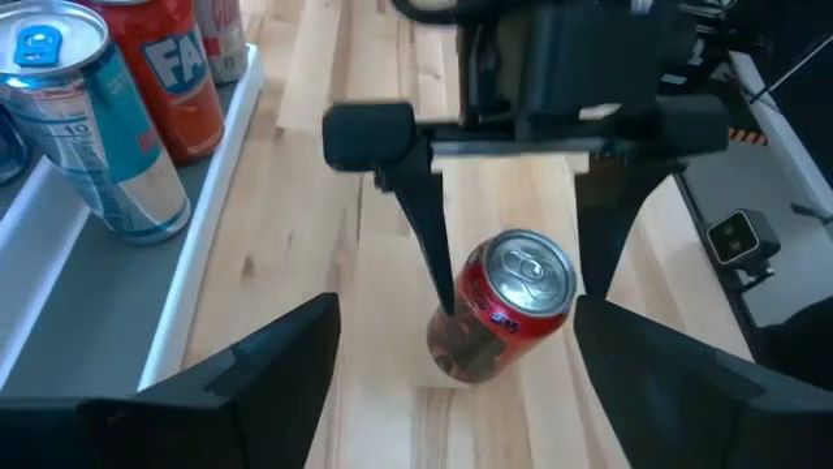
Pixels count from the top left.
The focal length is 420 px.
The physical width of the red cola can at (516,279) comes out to 5.9 cm.
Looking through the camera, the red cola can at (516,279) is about 22.4 cm away.
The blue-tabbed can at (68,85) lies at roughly 17.5 cm from the camera.
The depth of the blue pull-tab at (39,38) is 17.8 cm.
